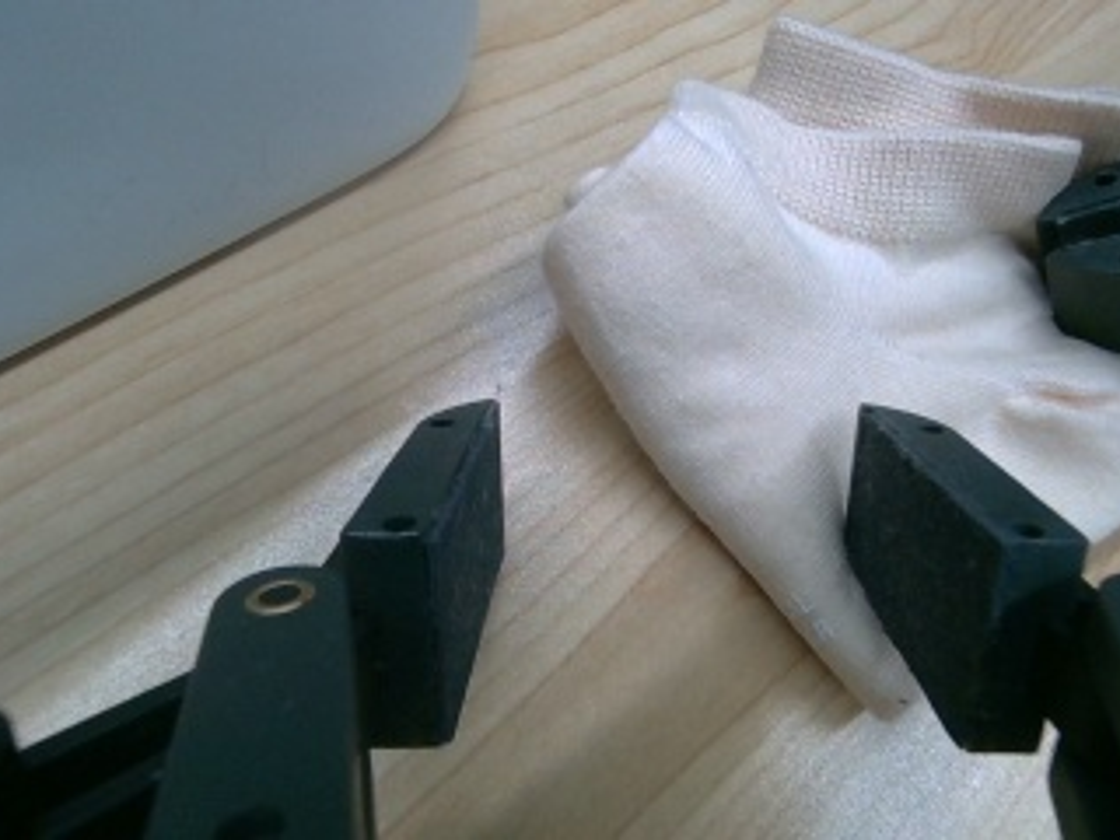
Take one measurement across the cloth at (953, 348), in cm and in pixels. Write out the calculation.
Actual size ≈ 8.1 cm
Endpoints: (740, 94), (1109, 535)
Size in pixels = √((1109 − 740)² + (535 − 94)²) = 575 px
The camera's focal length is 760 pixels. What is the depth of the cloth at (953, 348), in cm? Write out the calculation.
Distance = focal length × actual size / size in pixels = 760 × 8.1 / 575 = 10.7 cm
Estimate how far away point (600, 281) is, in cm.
9.8
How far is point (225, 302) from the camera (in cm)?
11.9
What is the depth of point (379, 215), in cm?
13.3
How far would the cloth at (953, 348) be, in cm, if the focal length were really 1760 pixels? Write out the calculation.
Distance = focal length × actual size / size in pixels = 1760 × 8.1 / 575 = 24.8 cm
